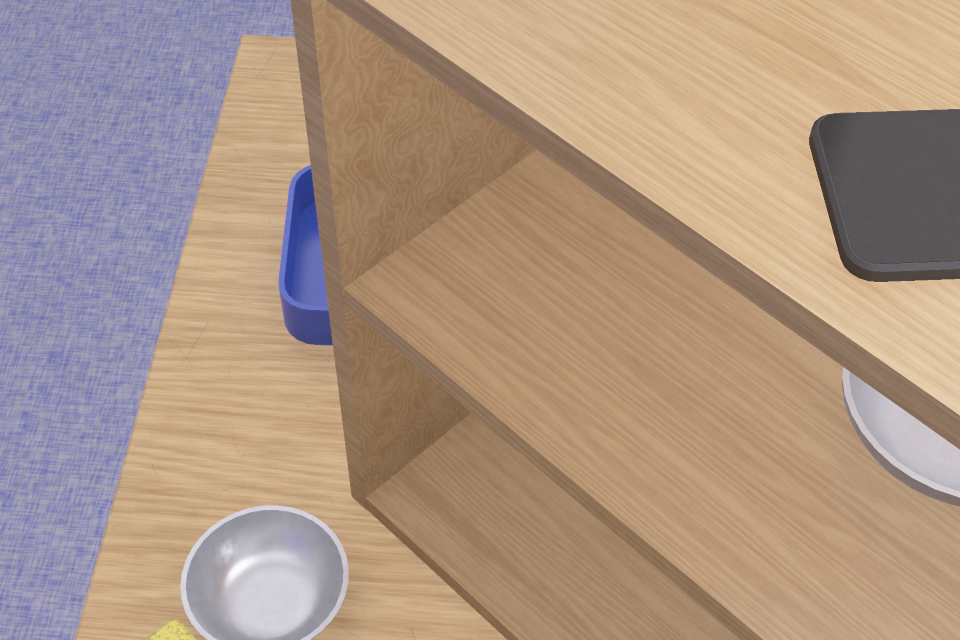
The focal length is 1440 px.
In this picture, how far from the camera is the bowl located at (x=265, y=576)? Use centimetres.
84.5 cm
From the camera's point of view, is point (x=383, y=637) or point (x=9, y=73) farther away?
point (x=9, y=73)
How much distance separates the camera from point (x=915, y=100)? Use centimetres.
50.9 cm
How far is point (x=915, y=100) away from the bowl located at (x=265, y=576)? Use centimetres.
49.3 cm
How far off is point (x=383, y=637) from point (x=574, y=608)? Use centimetres.
11.1 cm
Depth comparison between point (x=574, y=608) and point (x=67, y=50): which is farther?
point (x=67, y=50)
Distance of point (x=646, y=565) from the lens? Use centimetres.
84.0 cm
What's the distance from my viewpoint to point (x=861, y=265)? Use centimetres.
45.2 cm
